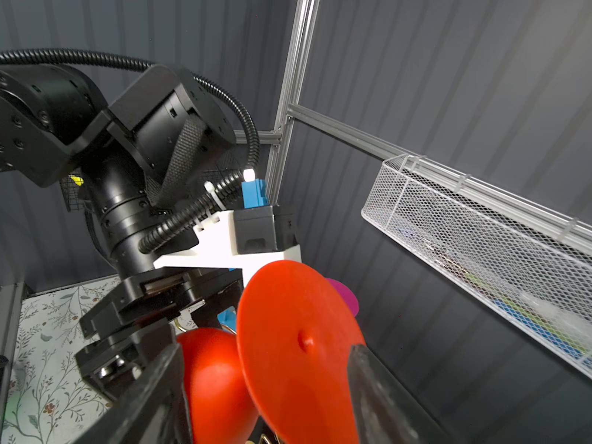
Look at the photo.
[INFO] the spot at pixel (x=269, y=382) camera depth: 90 millimeters
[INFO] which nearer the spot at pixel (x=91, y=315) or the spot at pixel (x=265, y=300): the spot at pixel (x=265, y=300)
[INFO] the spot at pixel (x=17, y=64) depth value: 137 millimeters
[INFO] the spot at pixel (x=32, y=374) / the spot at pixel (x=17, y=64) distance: 580 millimeters
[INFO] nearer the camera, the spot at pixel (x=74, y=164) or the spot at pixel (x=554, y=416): the spot at pixel (x=74, y=164)
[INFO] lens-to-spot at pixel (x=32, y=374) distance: 429 millimeters
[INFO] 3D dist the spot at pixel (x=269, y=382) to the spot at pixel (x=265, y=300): 29 millimeters
